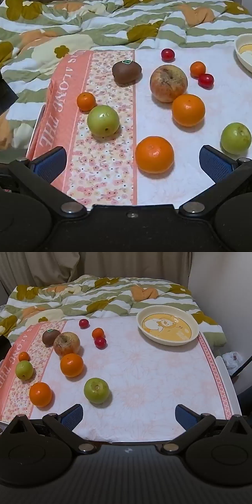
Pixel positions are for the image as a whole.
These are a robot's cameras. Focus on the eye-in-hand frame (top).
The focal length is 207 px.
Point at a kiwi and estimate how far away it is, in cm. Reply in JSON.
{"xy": [127, 72], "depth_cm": 42.3}
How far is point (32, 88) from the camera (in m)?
0.741
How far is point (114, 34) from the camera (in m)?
0.924
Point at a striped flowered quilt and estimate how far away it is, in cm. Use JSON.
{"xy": [83, 24], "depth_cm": 102.6}
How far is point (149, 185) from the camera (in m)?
0.291
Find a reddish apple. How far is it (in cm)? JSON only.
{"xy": [168, 83], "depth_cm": 36.0}
